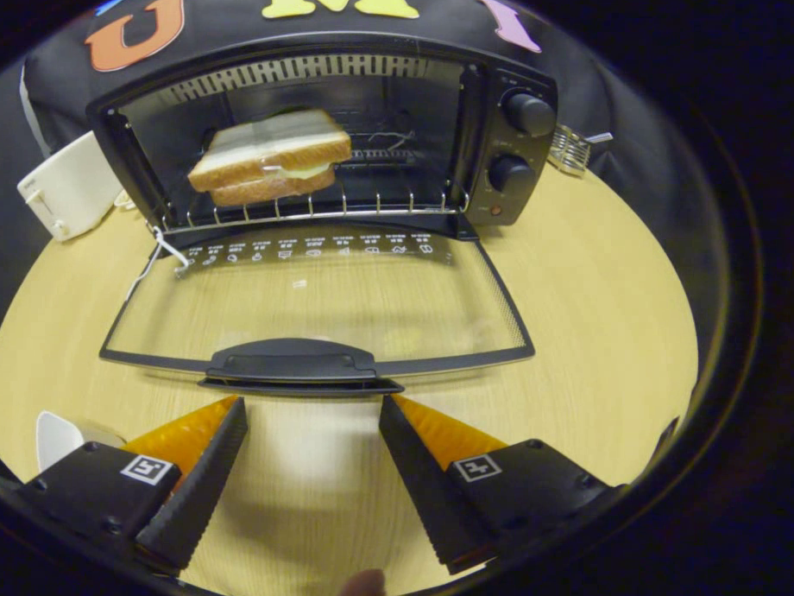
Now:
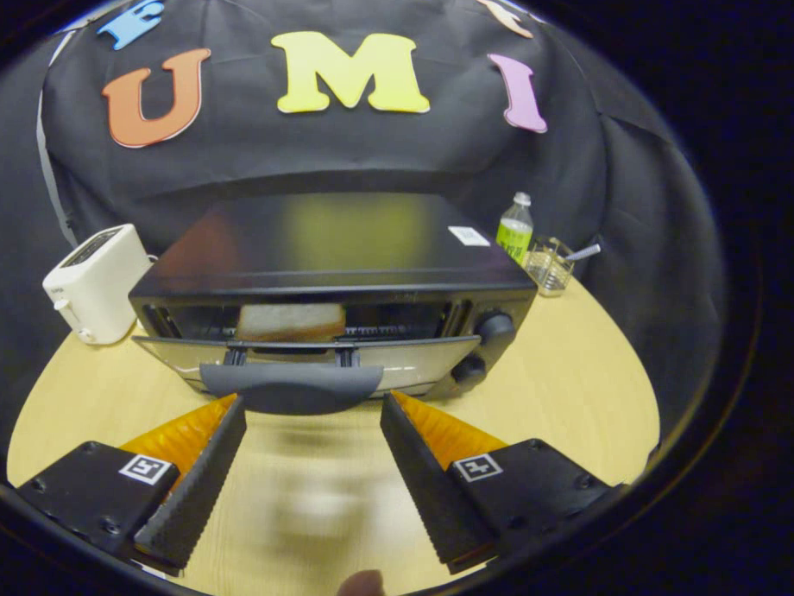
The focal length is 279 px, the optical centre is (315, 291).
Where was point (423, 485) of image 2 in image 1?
on the gripper
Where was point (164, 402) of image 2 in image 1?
[131, 281]
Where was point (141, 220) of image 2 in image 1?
hidden
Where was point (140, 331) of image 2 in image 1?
[118, 218]
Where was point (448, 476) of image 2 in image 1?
on the gripper
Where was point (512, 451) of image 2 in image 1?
on the gripper
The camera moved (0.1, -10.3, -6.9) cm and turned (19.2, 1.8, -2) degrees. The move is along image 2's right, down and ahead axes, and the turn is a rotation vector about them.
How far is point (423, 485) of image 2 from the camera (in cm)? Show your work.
Same point in image 1: it moves with the camera, so can't triangulate
Estimated depth ≈ 7.4 cm
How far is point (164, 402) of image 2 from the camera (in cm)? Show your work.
Same point in image 1: (131, 281)
Lens distortion: too large to triangulate
Estimated depth ≈ 28.4 cm
